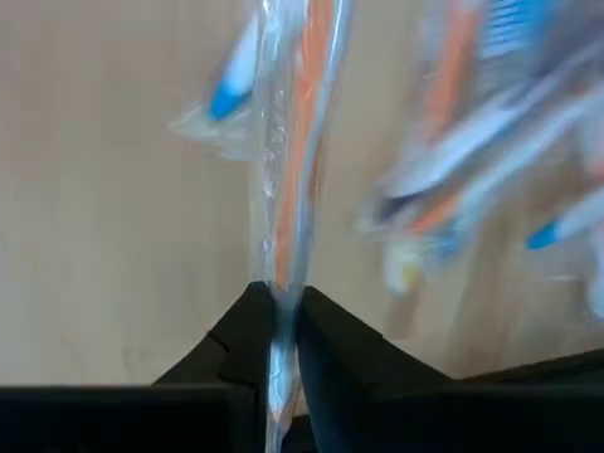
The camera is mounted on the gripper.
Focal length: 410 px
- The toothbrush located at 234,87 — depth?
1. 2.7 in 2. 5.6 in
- 2. 5.6 in
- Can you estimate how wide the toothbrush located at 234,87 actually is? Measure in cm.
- 1.0 cm
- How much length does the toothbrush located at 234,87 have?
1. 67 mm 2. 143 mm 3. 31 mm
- 3. 31 mm
